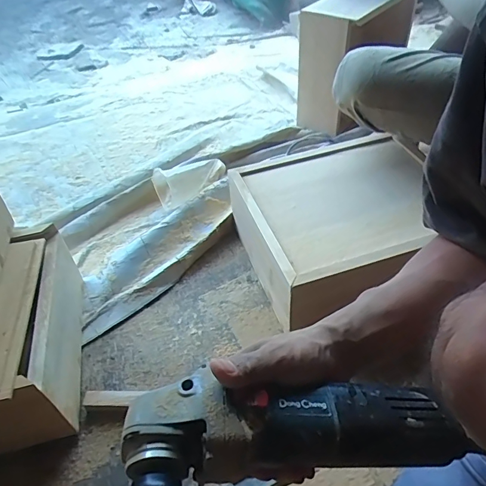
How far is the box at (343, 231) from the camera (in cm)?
74.2
